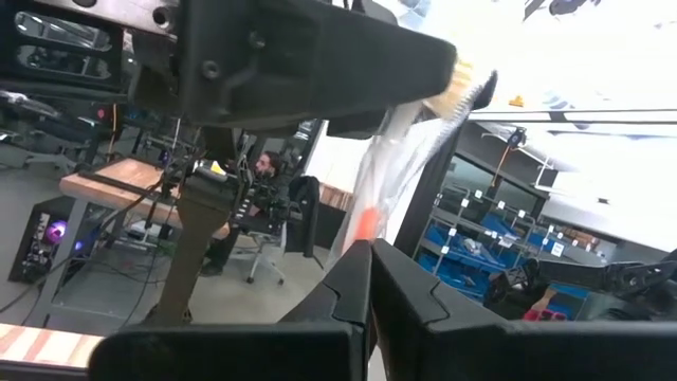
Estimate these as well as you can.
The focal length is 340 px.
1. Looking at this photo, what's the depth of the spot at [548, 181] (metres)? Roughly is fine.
Around 5.6 meters
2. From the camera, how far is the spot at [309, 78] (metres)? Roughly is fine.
Around 0.1 meters
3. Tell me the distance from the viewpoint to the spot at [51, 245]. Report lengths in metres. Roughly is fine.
Around 2.0 meters
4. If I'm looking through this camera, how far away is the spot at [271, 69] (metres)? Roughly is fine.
Around 0.1 meters
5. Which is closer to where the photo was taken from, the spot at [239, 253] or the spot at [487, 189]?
The spot at [239, 253]
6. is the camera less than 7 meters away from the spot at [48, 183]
Yes
